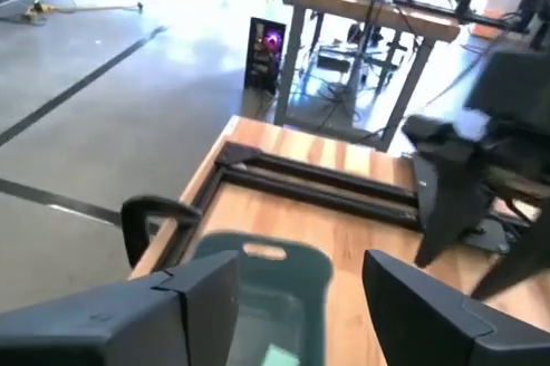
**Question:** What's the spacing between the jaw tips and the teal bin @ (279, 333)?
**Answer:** My estimate: 303 mm.

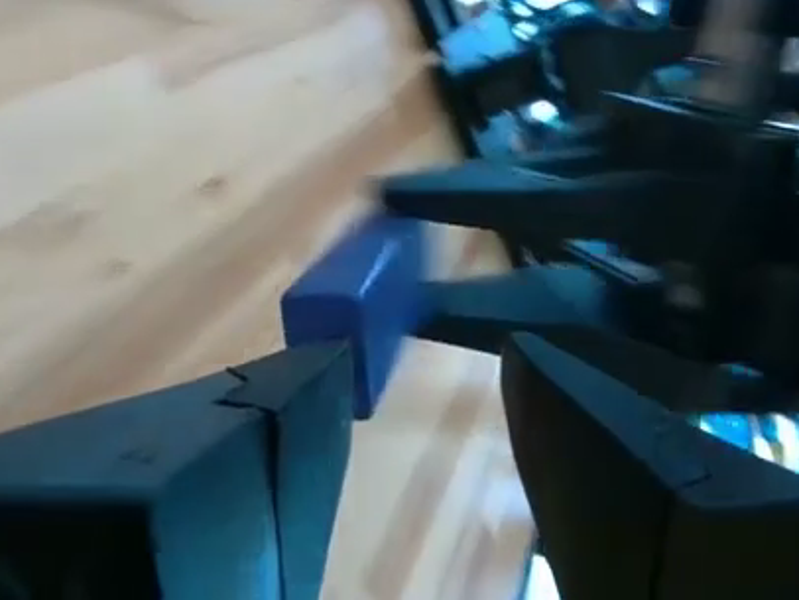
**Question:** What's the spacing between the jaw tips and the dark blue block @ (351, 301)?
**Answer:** My estimate: 16 mm.

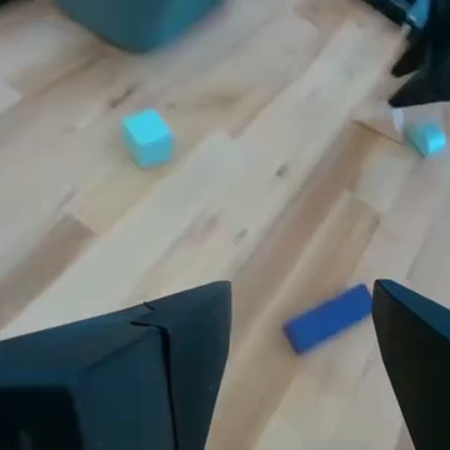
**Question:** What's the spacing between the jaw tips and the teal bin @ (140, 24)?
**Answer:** My estimate: 338 mm.

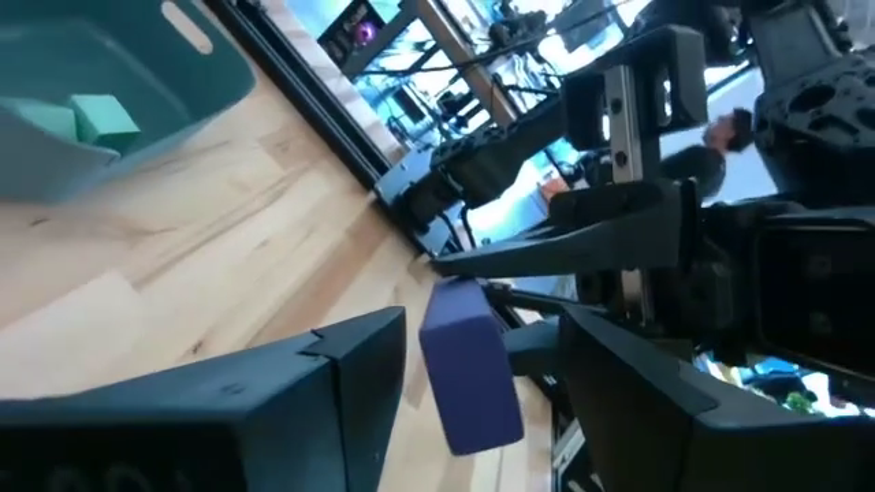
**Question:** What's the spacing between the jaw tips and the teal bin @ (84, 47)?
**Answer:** My estimate: 418 mm.

